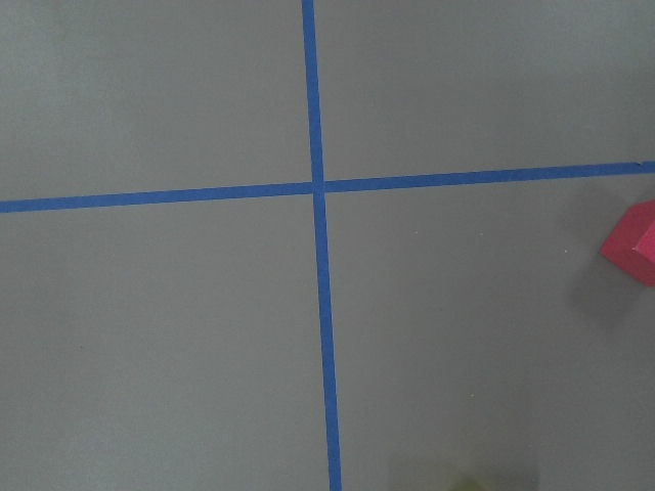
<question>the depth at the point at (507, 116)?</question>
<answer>40 centimetres</answer>
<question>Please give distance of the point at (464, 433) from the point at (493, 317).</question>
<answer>10 centimetres</answer>
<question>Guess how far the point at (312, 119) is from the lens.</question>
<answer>40 centimetres</answer>
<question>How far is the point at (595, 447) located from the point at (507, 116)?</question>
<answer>28 centimetres</answer>
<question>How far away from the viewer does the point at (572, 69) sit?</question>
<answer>40 centimetres</answer>
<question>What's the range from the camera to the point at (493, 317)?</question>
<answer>39 centimetres</answer>
